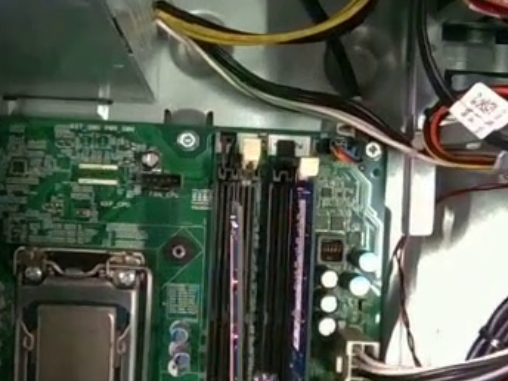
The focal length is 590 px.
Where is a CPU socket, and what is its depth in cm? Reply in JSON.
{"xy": [83, 300], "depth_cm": 22.2}
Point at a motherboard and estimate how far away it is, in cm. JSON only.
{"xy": [21, 299], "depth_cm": 22.1}
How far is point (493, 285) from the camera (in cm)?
24.7
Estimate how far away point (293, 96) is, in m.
0.225
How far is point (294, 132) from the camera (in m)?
0.232
